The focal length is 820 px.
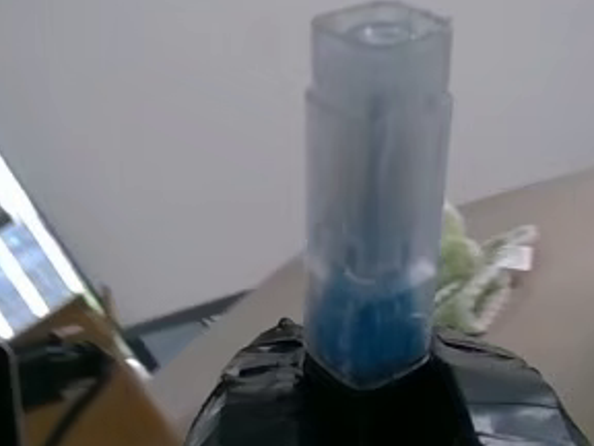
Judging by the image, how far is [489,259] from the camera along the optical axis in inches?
21.09

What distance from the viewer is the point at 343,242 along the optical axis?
72 millimetres

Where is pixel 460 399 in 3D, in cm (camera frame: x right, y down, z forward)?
(1.4, 1.5, 7.0)

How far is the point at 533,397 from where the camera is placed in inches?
2.78

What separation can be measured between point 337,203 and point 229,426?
0.021 meters

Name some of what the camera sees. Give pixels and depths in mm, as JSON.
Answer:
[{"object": "pale blue cap", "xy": [380, 184], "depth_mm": 70}]

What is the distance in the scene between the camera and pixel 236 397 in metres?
0.073

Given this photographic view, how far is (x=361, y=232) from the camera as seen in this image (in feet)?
0.235

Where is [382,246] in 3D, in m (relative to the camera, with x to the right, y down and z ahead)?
(0.007, 0.002, 0.072)

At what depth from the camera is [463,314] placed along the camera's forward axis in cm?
49.4

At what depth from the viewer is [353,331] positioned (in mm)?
74

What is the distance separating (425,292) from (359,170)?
0.044 feet

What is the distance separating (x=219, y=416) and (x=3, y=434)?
0.145 m

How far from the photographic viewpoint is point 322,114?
0.071 m
